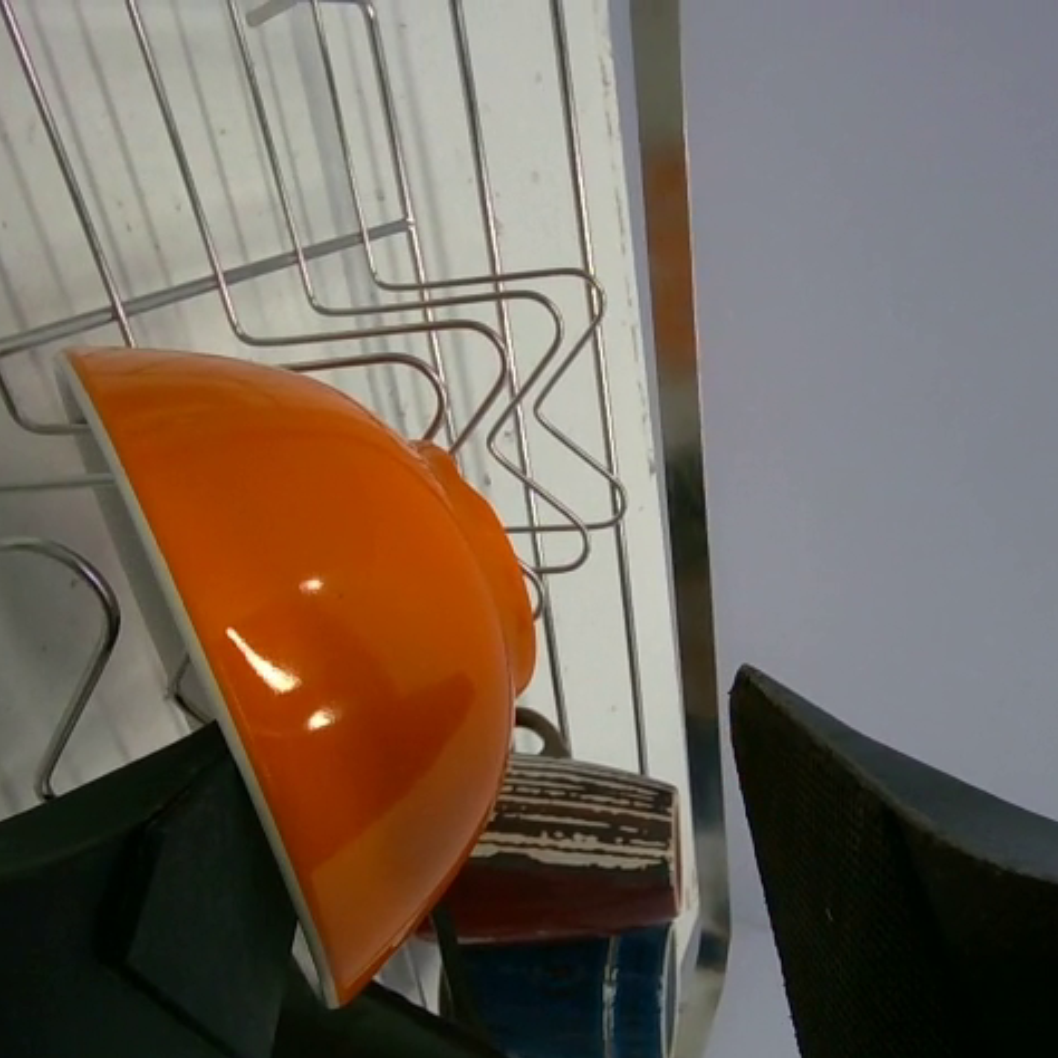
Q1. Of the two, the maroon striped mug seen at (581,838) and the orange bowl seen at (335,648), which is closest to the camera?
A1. orange bowl

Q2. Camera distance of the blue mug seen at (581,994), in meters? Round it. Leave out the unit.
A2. 0.30

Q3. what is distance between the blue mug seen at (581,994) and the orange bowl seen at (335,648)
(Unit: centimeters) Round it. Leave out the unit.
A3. 23

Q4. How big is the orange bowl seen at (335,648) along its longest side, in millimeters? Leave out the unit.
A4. 96

